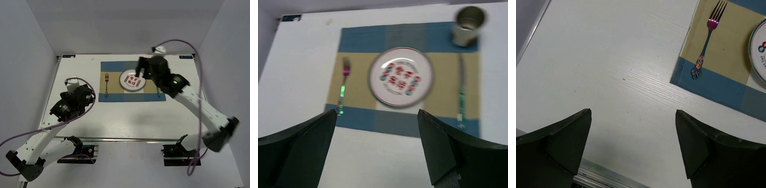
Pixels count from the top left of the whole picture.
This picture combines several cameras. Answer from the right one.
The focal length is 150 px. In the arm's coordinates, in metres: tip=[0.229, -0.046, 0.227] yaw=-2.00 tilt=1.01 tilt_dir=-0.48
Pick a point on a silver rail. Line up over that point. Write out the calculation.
Silver rail: at (606, 178)
Where the gripper would land: (628, 114)
Offset right in the picture ≈ -0.051 m
Offset up in the picture ≈ -0.146 m
Picture right, in the arm's axes = (cos(yaw), sin(yaw)) = (cos(-2.00), sin(-2.00)) = (-0.416, -0.909)
Picture up, in the arm's axes = (-sin(yaw), cos(yaw)) = (0.909, -0.416)
Move = offset right × picture right + offset up × picture up = -0.051 × (-0.416, -0.909) + (-0.146) × (0.909, -0.416) = (-0.111, 0.107) m
Goal = tip + move = (0.229, -0.046) + (-0.111, 0.107) = (0.118, 0.061) m
Length of the move = √((-0.111)² + 0.107²) = 0.154 m
Lined up already (within 0.02 m)? 0.154 ≥ 0.02, so no
